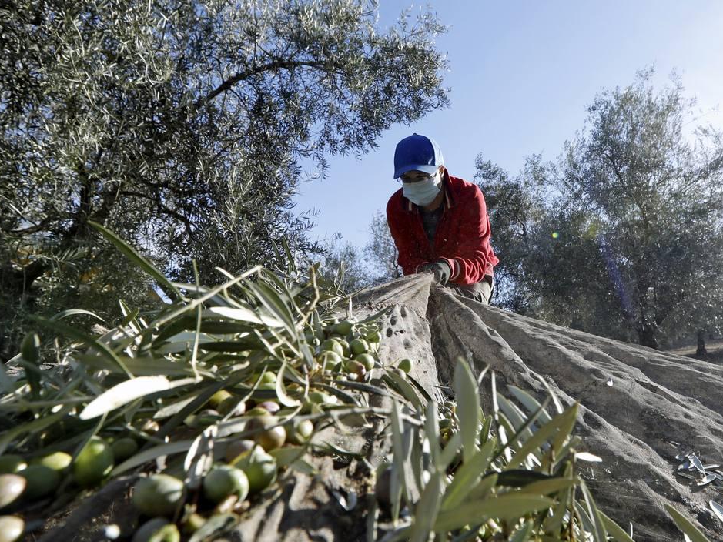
### Say which is nearer to the lens: the spot at <333, 60> or the spot at <419, 219>.
(A) the spot at <333, 60>
(B) the spot at <419, 219>
B

### Find the distance between the spot at <185, 420> and the camera.
(A) 3.25 m
(B) 1.61 m
(C) 0.39 m
(D) 0.79 m
D

### How far into the scene is the worker seen at <439, 221>, counting from the camera?
(A) 2.92 m
(B) 6.02 m
(C) 4.19 m
(D) 2.03 m
A

### Distance of the worker seen at <439, 221> relative to the spot at <333, 60>?
(A) 1.71 m
(B) 5.53 m
(C) 3.08 m
(D) 9.95 m
A

### Work out how far the spot at <231, 13> is from the camera's viewpoint.
(A) 10.02 m
(B) 2.24 m
(C) 3.69 m
(D) 6.08 m
C

